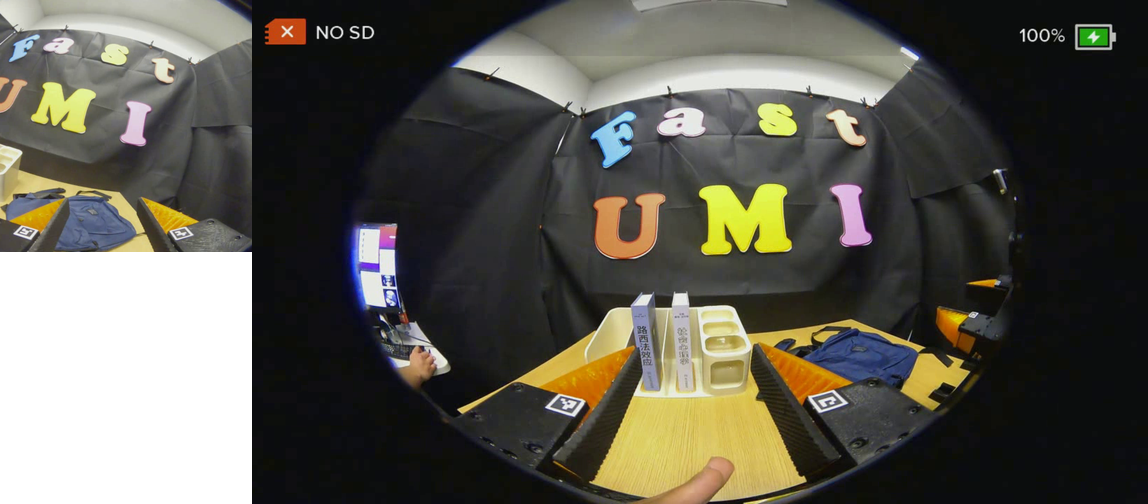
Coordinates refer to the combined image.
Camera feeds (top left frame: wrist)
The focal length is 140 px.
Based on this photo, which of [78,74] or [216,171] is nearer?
[216,171]

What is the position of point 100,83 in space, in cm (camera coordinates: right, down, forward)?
(-15.8, -32.5, 88.9)

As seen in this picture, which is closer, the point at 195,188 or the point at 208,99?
the point at 195,188

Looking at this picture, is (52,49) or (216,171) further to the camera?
(52,49)

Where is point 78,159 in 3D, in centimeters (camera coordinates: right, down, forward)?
(-26.2, 21.2, 73.4)

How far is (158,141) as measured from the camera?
2.838 ft

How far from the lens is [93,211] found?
1.329ft

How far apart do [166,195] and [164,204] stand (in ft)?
0.25

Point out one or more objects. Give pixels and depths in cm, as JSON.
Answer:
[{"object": "rack", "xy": [0, 174], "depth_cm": 27.4}]

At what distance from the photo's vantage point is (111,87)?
0.90 m

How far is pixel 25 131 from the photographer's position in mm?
695

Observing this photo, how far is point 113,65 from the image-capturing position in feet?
3.06

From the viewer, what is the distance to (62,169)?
70.7 cm

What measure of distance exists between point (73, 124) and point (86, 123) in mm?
74

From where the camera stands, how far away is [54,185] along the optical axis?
624 millimetres

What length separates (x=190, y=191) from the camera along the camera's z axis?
2.300ft

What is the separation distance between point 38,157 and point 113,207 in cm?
53.6

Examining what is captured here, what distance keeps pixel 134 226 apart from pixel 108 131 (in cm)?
58.7
